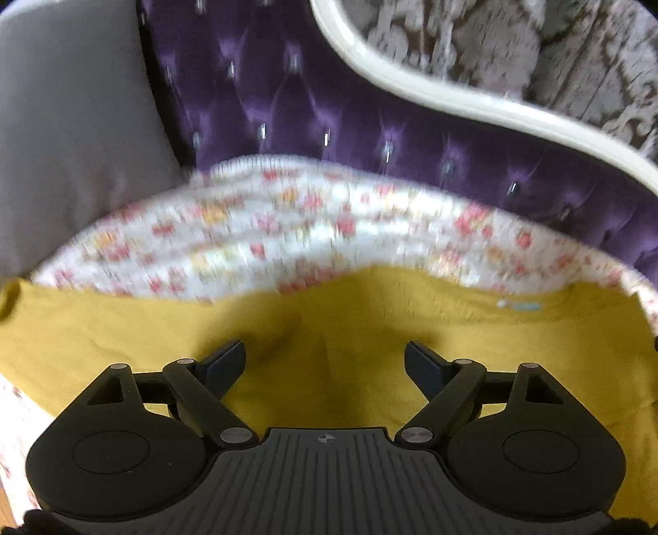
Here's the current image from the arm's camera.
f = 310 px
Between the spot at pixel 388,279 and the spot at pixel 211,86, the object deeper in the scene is the spot at pixel 211,86.
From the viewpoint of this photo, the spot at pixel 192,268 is 25.7 centimeters away.
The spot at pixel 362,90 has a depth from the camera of 40.5 centimeters.
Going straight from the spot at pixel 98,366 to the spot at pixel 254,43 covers 47.1 centimeters.
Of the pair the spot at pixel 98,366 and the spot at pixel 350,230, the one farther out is the spot at pixel 350,230.
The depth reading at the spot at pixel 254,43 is 36.6 centimeters.
